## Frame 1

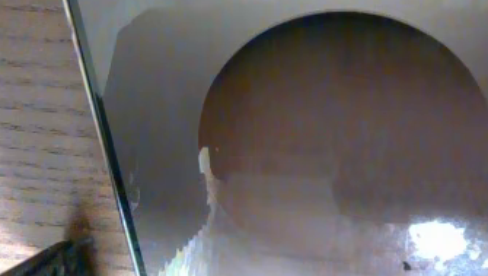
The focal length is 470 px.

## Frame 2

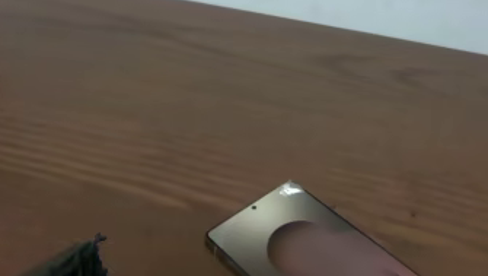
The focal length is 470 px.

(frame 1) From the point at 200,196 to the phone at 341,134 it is 3.0 centimetres.
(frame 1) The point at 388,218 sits 8.9 centimetres from the camera.
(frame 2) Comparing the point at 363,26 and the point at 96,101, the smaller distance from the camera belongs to the point at 96,101.
